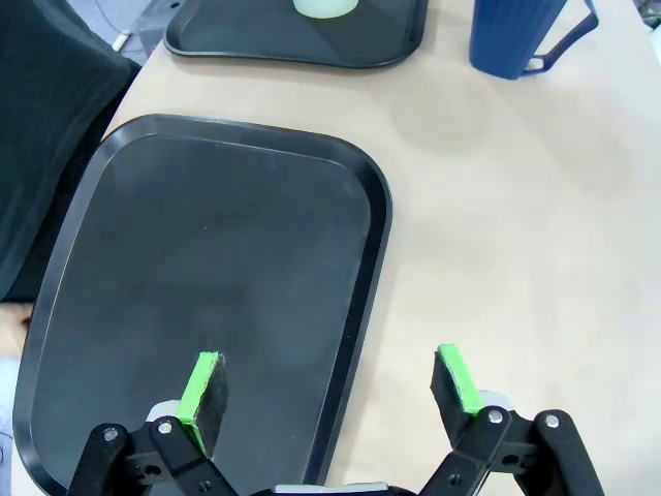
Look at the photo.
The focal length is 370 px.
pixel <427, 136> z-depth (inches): 11
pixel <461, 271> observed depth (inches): 10
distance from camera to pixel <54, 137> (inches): 11
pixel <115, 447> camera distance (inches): 3
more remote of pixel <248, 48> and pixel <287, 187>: pixel <248, 48>
